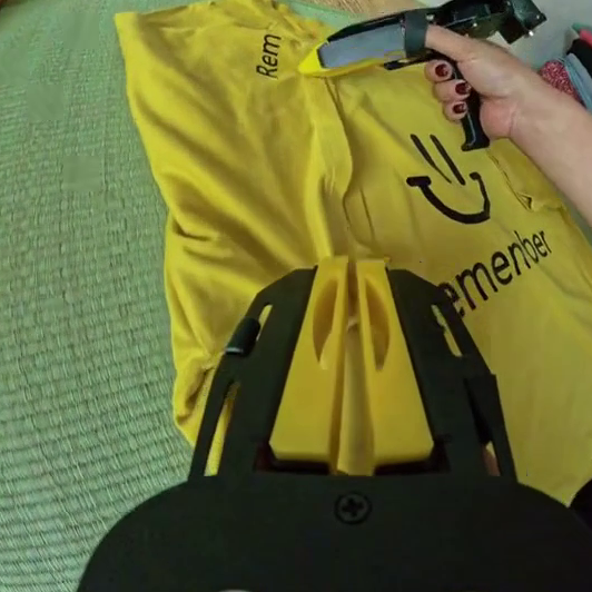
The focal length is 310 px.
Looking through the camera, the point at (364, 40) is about 190 mm away.
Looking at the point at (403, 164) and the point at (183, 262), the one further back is the point at (403, 164).
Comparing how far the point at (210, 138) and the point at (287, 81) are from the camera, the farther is the point at (287, 81).
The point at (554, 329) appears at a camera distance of 243 mm.
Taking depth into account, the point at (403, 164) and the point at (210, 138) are 162 mm apart.
